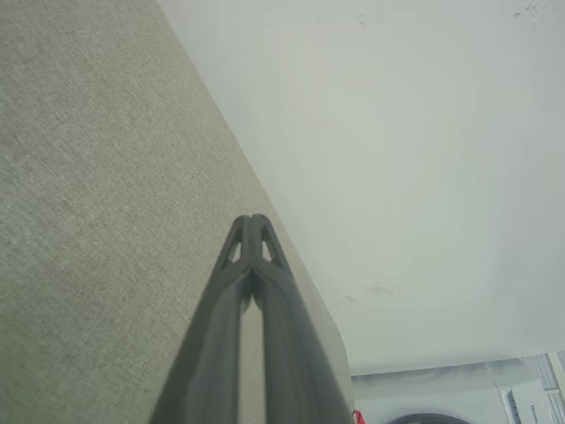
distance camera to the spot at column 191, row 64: 34 cm
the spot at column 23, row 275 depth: 13 cm
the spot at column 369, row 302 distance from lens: 96 cm
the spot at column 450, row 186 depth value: 69 cm
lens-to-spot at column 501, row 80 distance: 55 cm
